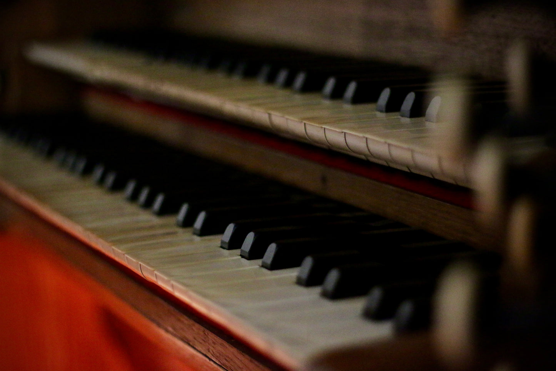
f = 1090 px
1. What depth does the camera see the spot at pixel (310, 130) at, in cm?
88.1
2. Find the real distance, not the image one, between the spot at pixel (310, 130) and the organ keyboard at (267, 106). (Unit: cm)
7.1
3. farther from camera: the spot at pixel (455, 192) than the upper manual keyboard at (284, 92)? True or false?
false
